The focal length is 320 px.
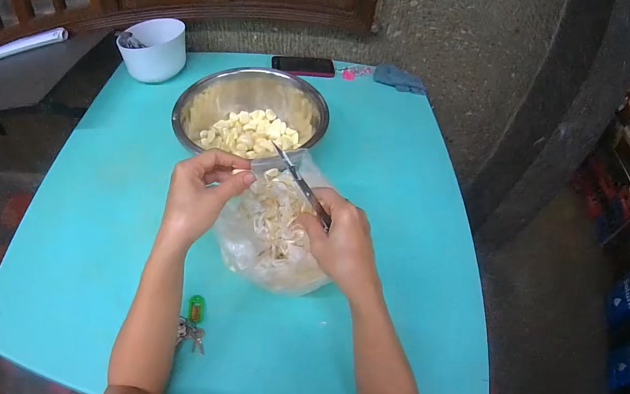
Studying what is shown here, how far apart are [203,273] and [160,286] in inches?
6.14

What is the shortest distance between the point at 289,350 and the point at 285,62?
714mm

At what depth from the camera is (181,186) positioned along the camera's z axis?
0.306 meters

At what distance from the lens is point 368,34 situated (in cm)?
82.4

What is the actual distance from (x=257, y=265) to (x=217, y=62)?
2.062 ft

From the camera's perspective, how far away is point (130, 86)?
0.719 metres

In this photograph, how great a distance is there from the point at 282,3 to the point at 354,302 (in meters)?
0.753

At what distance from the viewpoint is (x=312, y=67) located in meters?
0.816

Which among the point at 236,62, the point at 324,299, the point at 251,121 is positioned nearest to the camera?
the point at 324,299

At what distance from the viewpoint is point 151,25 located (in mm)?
682

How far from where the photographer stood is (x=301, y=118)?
1.875 feet

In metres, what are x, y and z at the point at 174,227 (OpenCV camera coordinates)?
(-0.136, 0.030, 0.292)

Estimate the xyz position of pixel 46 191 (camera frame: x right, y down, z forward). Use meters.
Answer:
(-0.537, -0.020, 0.483)

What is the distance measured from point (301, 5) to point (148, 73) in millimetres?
438

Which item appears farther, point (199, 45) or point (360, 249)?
point (199, 45)

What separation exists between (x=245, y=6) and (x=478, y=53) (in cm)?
70.1

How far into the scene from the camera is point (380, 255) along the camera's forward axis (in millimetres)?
532

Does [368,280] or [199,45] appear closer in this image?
[368,280]

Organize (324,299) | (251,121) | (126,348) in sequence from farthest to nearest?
1. (251,121)
2. (324,299)
3. (126,348)

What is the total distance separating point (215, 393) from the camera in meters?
0.353

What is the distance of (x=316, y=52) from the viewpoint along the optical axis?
2.850 ft

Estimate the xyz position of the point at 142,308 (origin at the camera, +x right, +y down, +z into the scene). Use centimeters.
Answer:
(-17.4, 11.6, 28.1)

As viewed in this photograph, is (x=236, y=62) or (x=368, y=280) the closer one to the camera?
(x=368, y=280)
